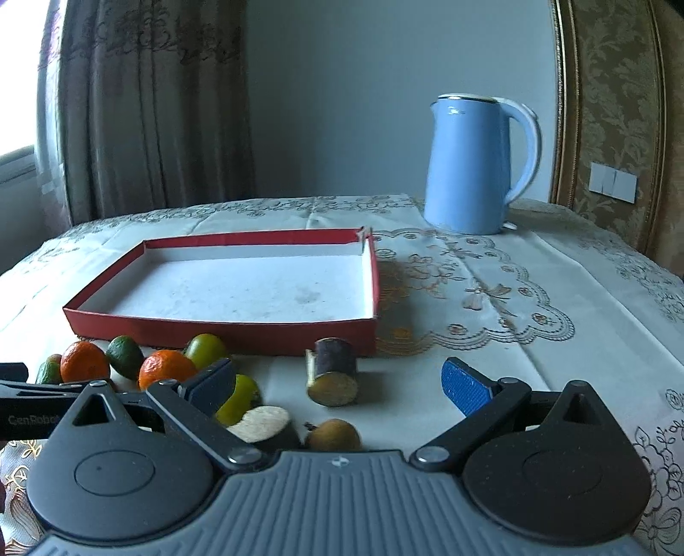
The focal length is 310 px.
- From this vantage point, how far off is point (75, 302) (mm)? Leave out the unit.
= 254
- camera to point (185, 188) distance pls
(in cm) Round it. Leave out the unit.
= 102
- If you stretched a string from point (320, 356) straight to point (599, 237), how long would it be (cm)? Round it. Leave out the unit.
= 65
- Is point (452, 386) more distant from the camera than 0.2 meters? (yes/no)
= No.
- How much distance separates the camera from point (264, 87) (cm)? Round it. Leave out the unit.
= 115
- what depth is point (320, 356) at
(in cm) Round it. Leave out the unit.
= 20
